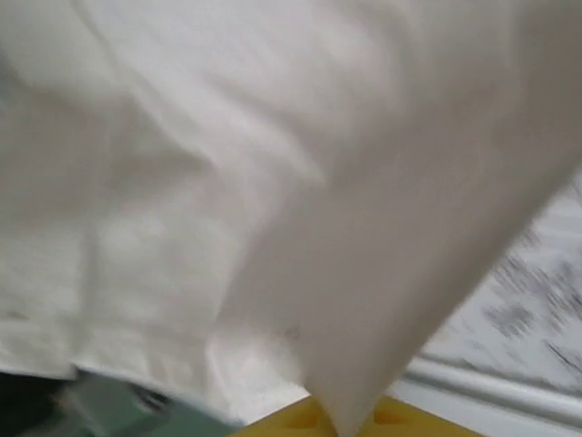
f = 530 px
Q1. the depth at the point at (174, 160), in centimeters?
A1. 24.4 cm

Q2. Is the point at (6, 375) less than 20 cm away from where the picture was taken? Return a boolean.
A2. False

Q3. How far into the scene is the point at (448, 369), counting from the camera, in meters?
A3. 0.215 m

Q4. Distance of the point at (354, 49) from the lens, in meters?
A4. 0.160 m

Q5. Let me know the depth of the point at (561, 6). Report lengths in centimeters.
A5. 11.7 cm

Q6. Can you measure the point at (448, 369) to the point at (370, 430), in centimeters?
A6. 15.4 cm

